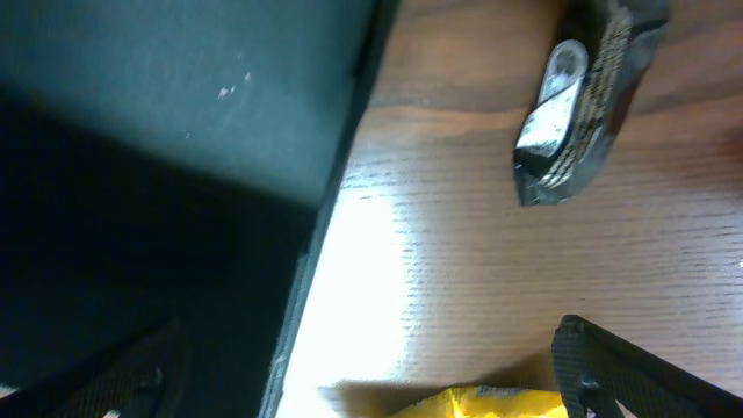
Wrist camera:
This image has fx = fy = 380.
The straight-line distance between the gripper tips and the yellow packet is 14.3 cm.
